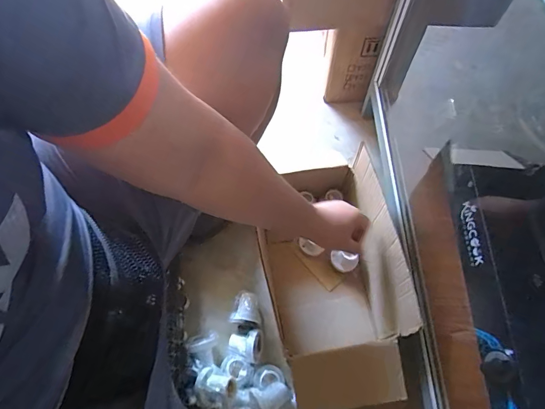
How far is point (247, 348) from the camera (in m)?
0.65
